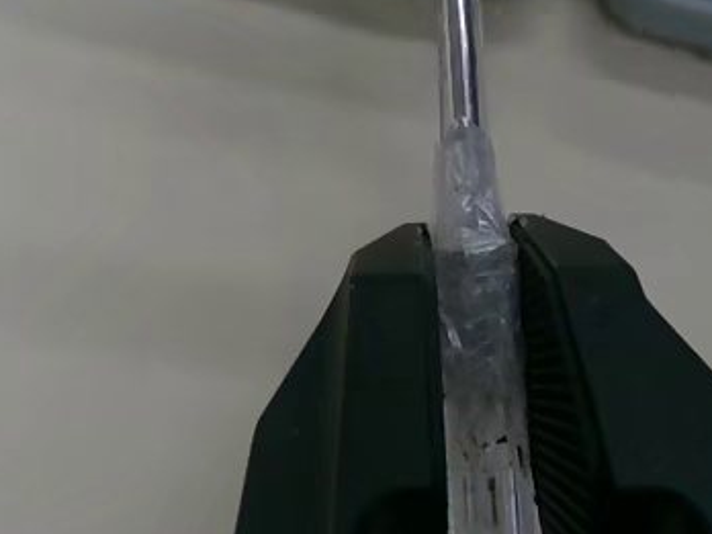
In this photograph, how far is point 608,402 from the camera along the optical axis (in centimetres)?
6.4

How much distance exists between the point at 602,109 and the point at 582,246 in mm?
87

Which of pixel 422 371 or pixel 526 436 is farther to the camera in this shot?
pixel 526 436

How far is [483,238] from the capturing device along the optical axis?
9.0cm

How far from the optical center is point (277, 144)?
0.160 m

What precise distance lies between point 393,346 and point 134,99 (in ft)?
0.363

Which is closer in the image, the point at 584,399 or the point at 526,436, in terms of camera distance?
the point at 584,399

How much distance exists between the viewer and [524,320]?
0.088 meters

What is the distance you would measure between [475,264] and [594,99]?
87 mm

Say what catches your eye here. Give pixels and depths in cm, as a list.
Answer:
- screwdriver (459, 33): 10.8 cm

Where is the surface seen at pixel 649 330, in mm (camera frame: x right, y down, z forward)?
(26, 5, 70)

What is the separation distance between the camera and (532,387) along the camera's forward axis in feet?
0.274

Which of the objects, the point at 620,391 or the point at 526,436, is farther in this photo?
the point at 526,436

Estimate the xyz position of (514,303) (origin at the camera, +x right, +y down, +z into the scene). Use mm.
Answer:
(17, 4, 89)

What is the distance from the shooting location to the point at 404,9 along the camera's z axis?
16.6cm

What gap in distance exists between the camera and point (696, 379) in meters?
0.066

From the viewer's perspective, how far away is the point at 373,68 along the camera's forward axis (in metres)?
0.163

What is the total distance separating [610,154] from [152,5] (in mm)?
100
